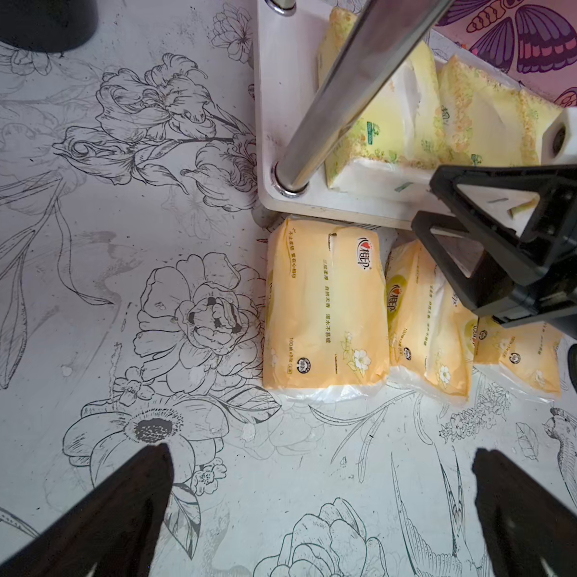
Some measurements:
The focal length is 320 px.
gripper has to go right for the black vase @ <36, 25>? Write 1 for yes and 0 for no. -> 0
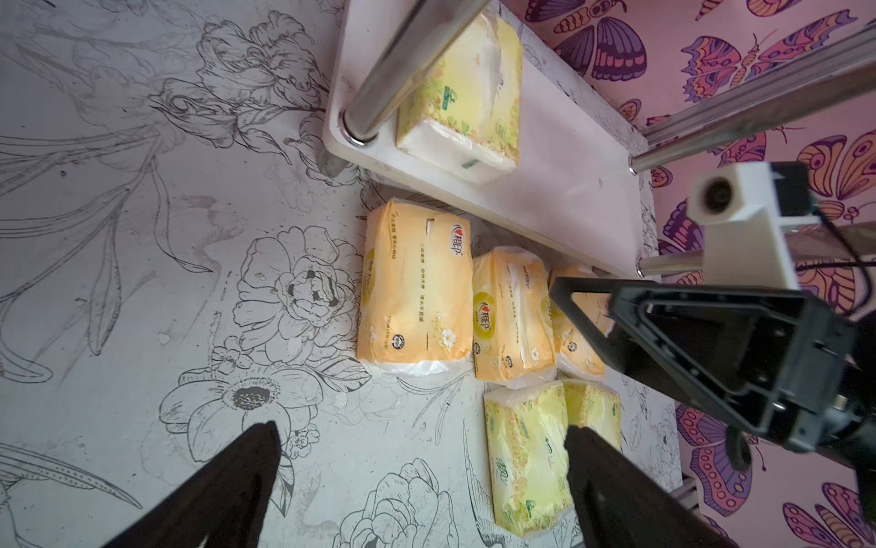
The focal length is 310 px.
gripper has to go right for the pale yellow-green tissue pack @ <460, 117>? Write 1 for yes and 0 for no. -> 1
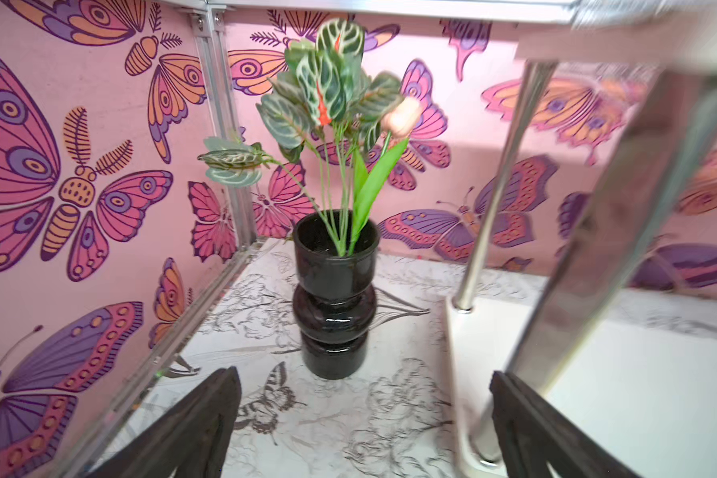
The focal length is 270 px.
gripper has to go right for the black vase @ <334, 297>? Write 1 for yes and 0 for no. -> 0
